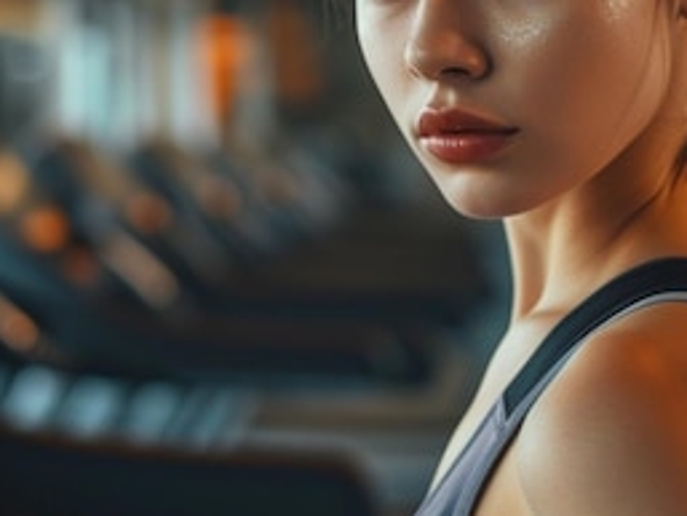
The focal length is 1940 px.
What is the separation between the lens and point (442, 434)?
628 centimetres

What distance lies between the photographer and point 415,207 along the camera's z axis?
14.1 metres

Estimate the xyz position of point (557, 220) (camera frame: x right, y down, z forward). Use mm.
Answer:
(115, -20, 1041)

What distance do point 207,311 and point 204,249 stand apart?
4.28 ft

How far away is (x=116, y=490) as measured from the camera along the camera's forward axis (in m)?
2.29

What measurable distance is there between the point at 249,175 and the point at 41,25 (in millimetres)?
1295

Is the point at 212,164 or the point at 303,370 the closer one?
the point at 303,370

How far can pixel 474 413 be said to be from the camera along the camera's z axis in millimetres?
1118

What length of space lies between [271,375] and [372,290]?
213 cm

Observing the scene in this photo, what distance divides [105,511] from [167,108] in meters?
10.6

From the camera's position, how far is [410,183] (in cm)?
1712

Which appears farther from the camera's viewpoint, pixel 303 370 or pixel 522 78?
pixel 303 370

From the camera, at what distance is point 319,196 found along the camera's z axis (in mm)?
11754

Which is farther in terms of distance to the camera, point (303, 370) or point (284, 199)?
point (284, 199)

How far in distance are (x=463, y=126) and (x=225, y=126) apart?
13.2m

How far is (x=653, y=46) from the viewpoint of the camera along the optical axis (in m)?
0.94

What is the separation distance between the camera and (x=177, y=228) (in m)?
6.72

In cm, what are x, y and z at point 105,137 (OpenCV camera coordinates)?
(-137, -69, 1115)

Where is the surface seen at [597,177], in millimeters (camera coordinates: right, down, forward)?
(131, -41, 1003)

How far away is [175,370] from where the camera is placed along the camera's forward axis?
12.9 feet

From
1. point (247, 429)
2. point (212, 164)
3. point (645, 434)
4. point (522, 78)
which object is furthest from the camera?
point (212, 164)

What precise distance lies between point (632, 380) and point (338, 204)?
11332 millimetres

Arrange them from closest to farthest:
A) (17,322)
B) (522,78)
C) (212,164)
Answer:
(522,78) < (17,322) < (212,164)
